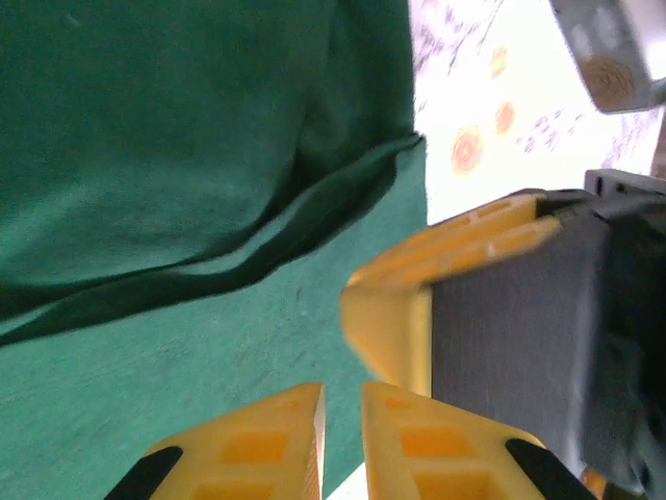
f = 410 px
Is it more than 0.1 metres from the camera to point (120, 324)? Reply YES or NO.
YES
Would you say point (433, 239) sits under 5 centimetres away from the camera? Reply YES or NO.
NO
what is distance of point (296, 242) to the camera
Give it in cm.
17.3 centimetres
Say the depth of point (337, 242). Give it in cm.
19.6 centimetres
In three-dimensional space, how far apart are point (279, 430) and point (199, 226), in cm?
10.1 centimetres
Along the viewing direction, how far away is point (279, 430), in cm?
6.9 centimetres
